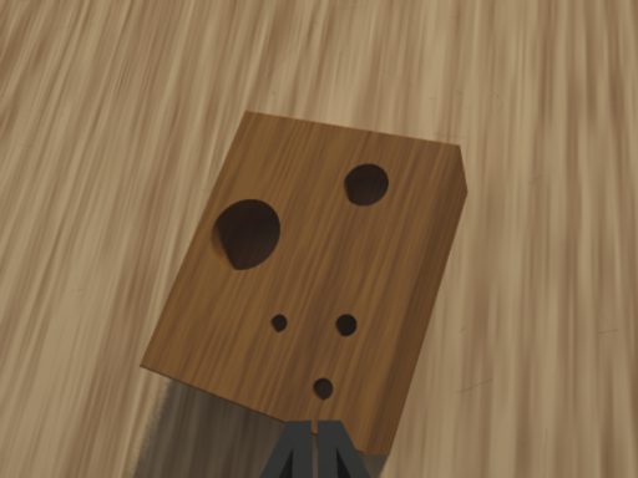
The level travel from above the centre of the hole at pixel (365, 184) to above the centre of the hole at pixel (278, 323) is 1.9 in.
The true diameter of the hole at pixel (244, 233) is 0.9 in.
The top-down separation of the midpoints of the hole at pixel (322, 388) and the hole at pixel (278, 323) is 0.9 in.
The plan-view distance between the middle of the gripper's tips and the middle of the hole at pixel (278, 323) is 1.6 in.
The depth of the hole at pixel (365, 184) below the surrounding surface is 0.4 in.
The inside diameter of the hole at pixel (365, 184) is 0.5 in.
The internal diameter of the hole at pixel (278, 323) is 0.2 in.
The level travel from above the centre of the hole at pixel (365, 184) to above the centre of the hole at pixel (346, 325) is 1.7 in.
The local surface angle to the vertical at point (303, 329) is 90°.
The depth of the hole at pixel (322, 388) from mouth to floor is 0.2 in.
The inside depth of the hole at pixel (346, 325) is 0.4 in.
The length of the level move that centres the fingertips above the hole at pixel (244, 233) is 2.8 in.
